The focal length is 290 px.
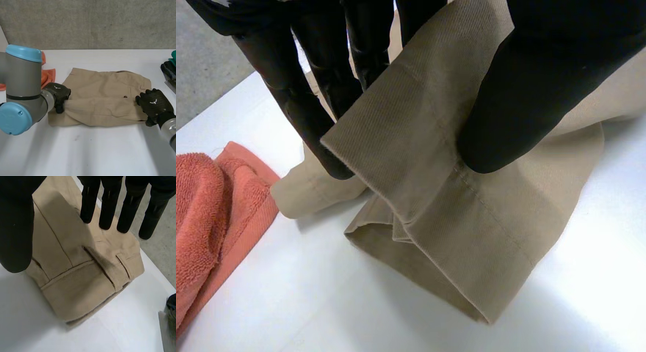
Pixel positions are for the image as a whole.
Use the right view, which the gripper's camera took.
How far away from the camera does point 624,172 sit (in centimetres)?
17.1

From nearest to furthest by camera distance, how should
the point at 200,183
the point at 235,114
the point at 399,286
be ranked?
the point at 399,286
the point at 200,183
the point at 235,114

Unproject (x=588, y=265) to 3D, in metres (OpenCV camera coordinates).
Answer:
(0.094, 0.046, 0.152)

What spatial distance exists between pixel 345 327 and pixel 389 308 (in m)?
0.032

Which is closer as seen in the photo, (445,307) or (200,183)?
(445,307)

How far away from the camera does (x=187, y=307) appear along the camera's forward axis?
0.737 ft

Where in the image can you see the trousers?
[418,183]

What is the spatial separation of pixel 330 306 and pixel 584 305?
0.500ft

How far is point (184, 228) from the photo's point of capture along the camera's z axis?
23.4cm

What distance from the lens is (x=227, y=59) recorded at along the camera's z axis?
1.795 feet

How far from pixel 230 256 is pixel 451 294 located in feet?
0.645

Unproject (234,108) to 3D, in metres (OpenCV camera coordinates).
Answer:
(-0.294, -0.117, 0.475)

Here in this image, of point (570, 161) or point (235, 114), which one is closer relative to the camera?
point (570, 161)

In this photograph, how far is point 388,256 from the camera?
20.1cm

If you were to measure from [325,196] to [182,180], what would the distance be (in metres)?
0.147

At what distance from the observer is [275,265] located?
0.229 metres

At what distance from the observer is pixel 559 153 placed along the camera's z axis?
172 millimetres

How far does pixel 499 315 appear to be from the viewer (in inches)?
5.89
